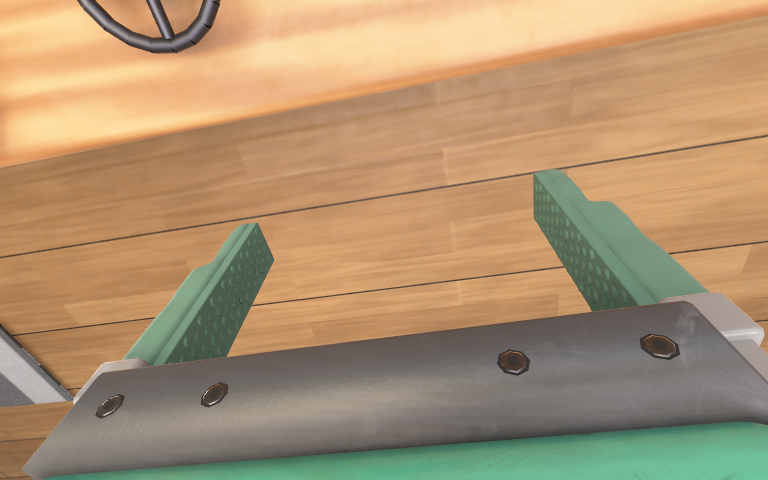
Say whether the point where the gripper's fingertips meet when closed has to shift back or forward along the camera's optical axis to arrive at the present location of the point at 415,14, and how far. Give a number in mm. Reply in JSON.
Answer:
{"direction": "forward", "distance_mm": 158}

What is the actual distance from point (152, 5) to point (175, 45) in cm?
2.8

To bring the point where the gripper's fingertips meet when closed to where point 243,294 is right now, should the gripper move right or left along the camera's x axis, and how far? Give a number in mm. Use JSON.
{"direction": "left", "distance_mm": 55}

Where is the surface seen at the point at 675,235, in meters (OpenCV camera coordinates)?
(0.994, -0.015, 1.264)

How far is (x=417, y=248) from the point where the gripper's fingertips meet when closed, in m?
1.188

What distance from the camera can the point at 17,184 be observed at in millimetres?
1258

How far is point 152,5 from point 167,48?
0.096 ft

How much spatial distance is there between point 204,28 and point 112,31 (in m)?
0.074

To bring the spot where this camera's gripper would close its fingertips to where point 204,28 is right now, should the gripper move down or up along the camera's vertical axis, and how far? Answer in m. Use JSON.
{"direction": "up", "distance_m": 0.157}

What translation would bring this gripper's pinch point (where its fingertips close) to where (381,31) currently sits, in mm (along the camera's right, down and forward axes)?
(-6, -171, 166)

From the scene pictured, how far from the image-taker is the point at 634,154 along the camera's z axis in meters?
1.121

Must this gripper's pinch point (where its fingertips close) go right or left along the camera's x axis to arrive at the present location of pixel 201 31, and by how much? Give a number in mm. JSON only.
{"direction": "left", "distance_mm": 147}

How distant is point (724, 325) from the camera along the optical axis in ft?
0.220

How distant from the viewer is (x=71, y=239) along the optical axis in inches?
54.03

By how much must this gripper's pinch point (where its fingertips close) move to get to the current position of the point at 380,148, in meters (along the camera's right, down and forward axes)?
(-0.014, -0.273, 0.990)

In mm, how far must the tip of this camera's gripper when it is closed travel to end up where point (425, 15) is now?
242

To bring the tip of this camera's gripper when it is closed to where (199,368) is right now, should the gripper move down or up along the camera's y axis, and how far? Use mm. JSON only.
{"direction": "down", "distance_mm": 33}

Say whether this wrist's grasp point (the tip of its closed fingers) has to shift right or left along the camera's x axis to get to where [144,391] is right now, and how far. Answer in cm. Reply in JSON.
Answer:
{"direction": "left", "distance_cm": 4.8}

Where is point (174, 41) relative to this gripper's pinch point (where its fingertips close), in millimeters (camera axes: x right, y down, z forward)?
(-170, -150, 142)

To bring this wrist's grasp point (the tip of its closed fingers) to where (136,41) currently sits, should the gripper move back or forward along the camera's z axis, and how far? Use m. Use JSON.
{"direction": "forward", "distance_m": 0.143}
